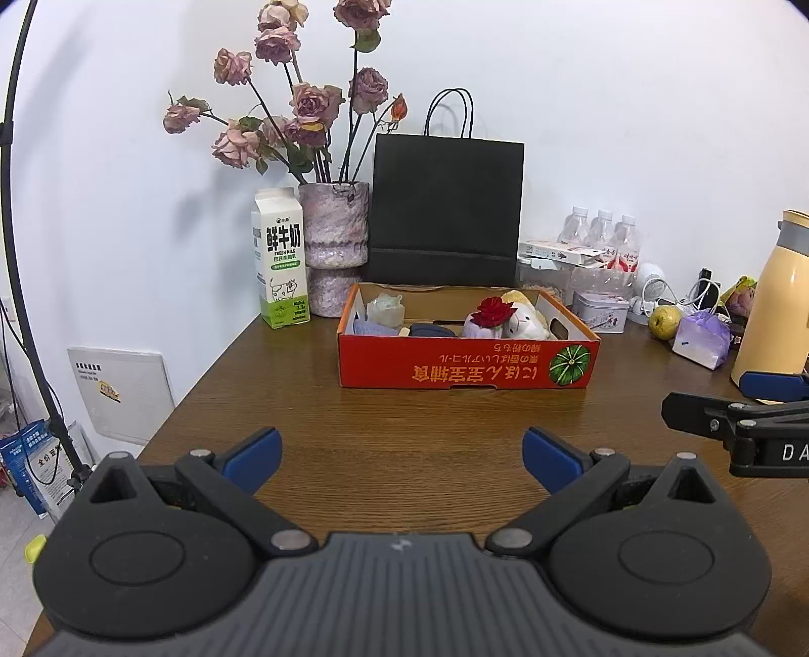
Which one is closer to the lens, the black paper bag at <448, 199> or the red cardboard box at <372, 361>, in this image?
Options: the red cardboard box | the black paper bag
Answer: the red cardboard box
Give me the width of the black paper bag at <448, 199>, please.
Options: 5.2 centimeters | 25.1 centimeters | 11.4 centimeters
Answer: 25.1 centimeters
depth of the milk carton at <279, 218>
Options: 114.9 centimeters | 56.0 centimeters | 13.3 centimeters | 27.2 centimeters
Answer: 56.0 centimeters
